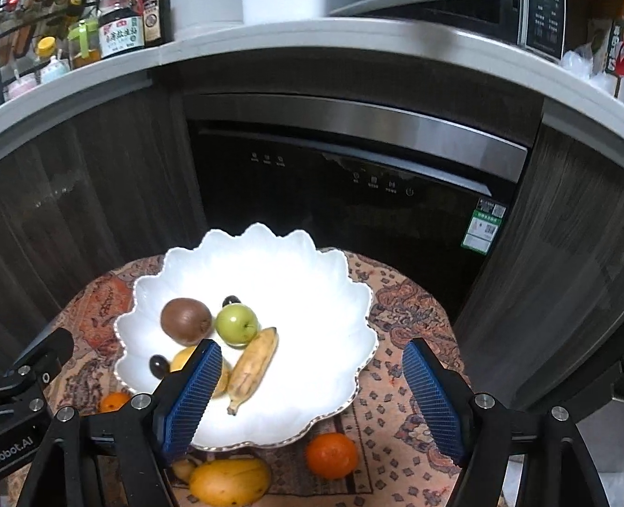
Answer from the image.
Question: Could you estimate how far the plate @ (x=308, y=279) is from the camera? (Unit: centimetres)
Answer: 36.8 centimetres

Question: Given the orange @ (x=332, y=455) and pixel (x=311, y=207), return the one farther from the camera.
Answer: Pixel (x=311, y=207)

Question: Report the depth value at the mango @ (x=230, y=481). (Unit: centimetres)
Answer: 18.6 centimetres

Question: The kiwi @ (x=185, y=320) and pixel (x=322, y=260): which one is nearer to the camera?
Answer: The kiwi @ (x=185, y=320)

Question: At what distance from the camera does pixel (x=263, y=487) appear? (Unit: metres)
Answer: 0.193 metres

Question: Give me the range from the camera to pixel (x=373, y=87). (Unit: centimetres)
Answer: 33.0 centimetres

